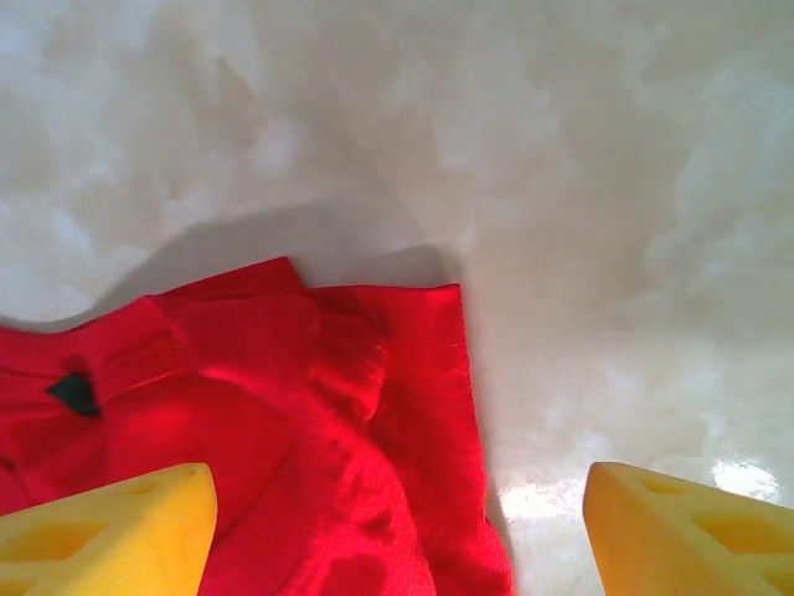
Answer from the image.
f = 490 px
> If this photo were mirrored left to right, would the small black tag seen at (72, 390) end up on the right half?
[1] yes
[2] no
1
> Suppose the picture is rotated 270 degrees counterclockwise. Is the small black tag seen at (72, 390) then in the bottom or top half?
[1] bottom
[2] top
2
